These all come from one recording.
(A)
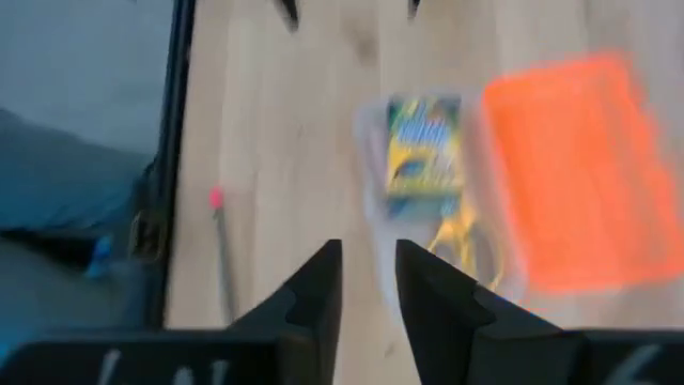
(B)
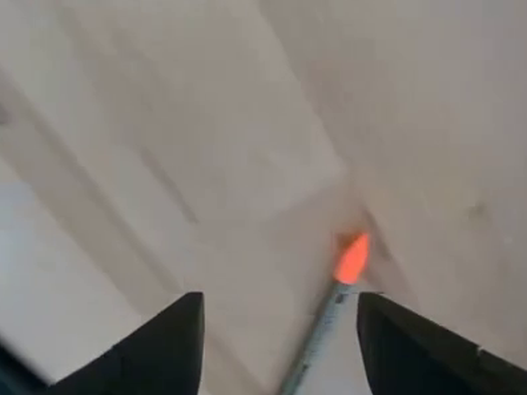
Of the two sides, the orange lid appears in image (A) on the right.
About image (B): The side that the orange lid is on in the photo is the right.
